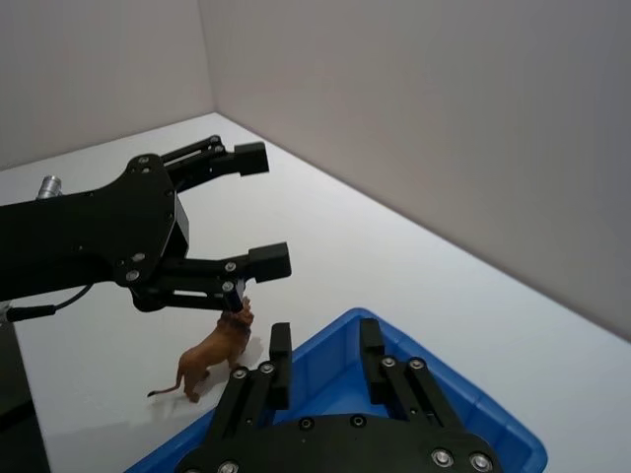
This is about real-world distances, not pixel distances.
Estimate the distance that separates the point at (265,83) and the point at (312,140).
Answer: ~15.0 centimetres
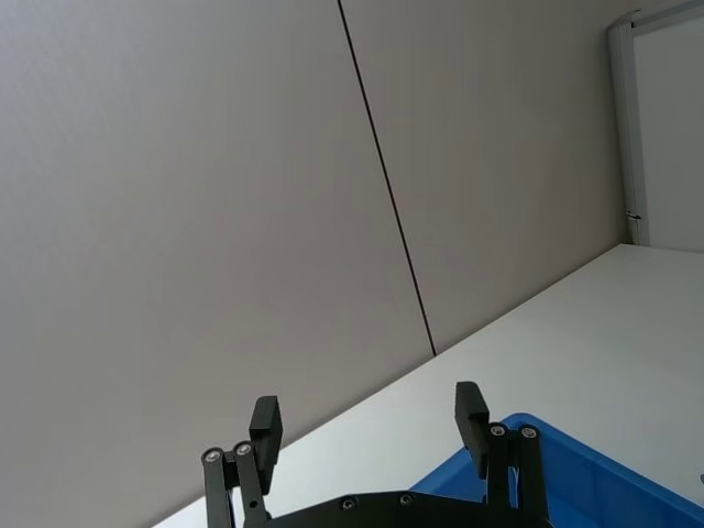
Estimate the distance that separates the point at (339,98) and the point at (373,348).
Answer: ~31.0 centimetres
